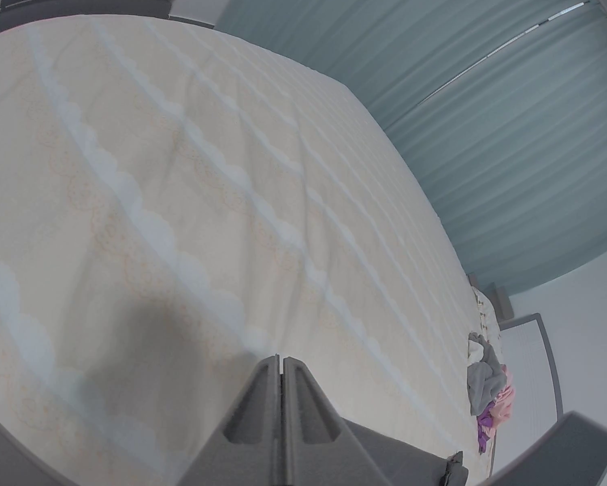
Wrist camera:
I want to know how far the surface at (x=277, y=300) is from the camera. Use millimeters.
Depth: 132 millimeters.

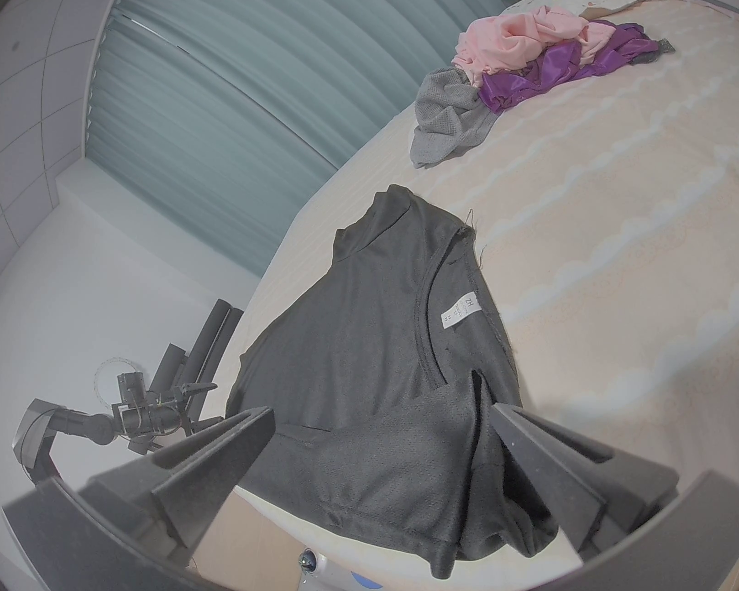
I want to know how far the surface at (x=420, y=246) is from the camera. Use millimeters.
Depth: 248 millimeters.

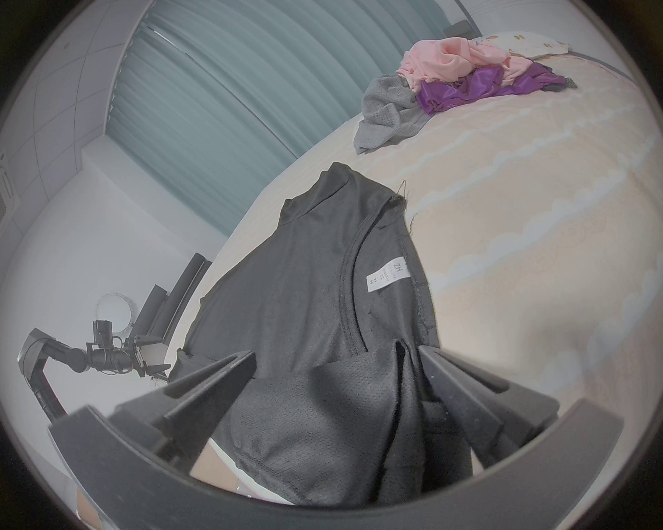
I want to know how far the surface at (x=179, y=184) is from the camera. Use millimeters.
Depth: 1763 millimeters.

